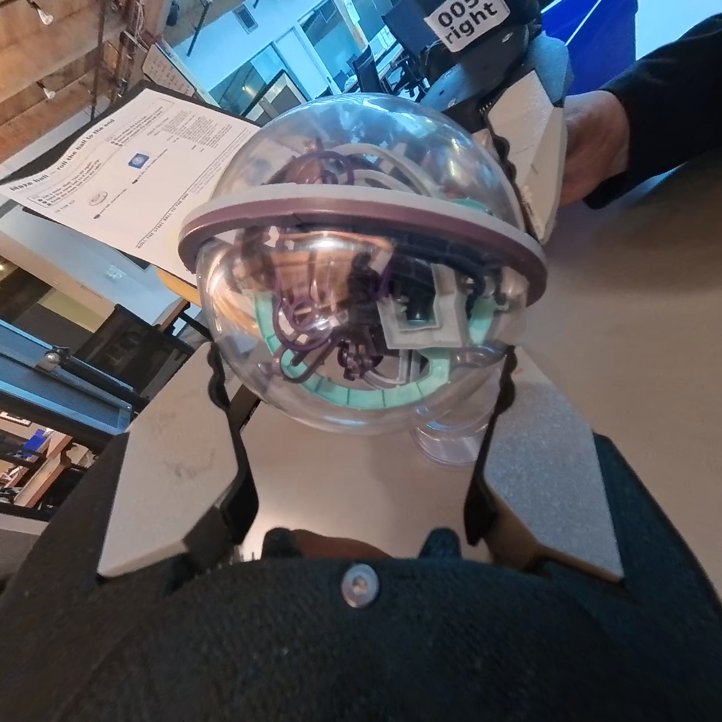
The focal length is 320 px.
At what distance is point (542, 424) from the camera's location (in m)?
0.084

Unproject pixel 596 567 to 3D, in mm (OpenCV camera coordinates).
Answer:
(42, 36, 55)

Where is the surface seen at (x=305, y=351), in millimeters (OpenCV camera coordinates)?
(-18, -3, 104)

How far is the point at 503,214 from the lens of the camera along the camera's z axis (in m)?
0.107

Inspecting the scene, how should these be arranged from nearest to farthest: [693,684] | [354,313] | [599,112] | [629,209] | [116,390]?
[693,684], [354,313], [599,112], [629,209], [116,390]

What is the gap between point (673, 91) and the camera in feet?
0.668

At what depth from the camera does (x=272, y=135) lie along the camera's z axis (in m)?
0.111

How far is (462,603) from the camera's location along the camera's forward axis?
0.155 feet

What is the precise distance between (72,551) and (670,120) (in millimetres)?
358

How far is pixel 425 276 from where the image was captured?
0.091m

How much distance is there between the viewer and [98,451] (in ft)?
1.757

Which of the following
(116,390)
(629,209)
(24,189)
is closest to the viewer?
(629,209)

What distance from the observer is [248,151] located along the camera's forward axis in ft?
0.371

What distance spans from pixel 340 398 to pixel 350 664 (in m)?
0.074

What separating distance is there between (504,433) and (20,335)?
849 millimetres

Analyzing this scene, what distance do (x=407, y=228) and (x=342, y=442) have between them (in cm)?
27.9

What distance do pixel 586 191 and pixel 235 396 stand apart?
22.67 inches

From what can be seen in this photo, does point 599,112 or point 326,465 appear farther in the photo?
point 326,465

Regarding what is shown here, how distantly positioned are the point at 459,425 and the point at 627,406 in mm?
105

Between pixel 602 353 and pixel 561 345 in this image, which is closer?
pixel 602 353

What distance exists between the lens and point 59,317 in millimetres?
2221

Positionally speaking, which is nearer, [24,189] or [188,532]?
[188,532]

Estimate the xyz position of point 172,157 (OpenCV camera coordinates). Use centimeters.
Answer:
(-26.8, -29.1, 46.0)
